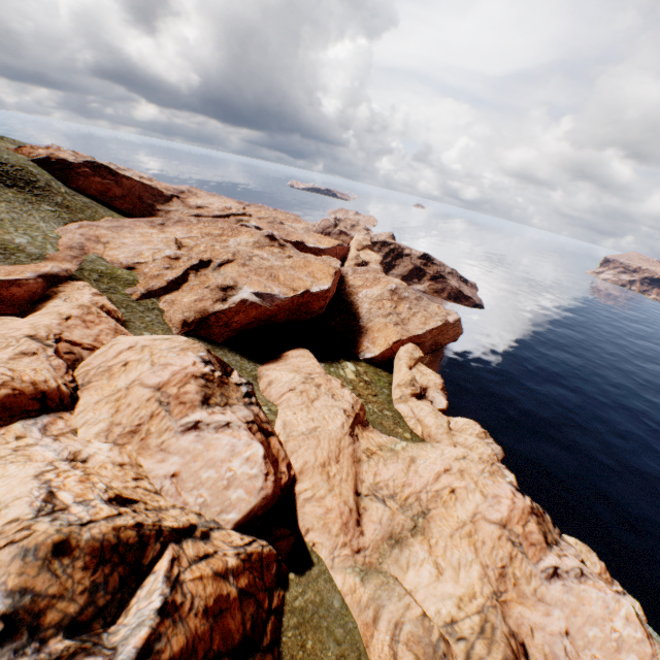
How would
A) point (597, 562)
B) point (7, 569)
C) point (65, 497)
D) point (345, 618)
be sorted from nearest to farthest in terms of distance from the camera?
point (7, 569) → point (65, 497) → point (345, 618) → point (597, 562)

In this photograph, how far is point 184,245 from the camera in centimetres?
5344

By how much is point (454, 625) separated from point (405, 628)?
11.7 ft

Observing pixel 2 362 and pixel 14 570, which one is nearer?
pixel 14 570

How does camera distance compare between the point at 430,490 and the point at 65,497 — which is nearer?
the point at 65,497

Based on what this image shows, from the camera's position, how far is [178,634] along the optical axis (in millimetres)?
10688

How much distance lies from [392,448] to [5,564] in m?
25.2

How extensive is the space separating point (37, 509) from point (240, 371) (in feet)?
78.1

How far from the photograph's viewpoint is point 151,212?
6900cm

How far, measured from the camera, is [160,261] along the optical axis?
4388cm

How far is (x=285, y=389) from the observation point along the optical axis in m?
32.3

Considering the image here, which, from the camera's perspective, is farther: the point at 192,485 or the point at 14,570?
the point at 192,485

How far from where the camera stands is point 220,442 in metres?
20.1

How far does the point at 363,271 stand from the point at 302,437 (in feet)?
170

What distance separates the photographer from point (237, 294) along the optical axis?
1576 inches

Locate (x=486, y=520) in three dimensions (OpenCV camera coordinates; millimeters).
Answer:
(11037, 13441, 23312)

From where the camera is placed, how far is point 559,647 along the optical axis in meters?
19.2

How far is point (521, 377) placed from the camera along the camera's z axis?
201 feet

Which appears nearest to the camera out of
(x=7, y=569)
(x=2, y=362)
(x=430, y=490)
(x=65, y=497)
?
(x=7, y=569)

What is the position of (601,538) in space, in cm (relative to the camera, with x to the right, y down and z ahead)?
(2838, 2181, 3447)

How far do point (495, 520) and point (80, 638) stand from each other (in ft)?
78.0

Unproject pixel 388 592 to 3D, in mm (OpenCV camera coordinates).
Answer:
(3261, 14688, 18469)

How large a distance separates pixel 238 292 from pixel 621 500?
52656mm
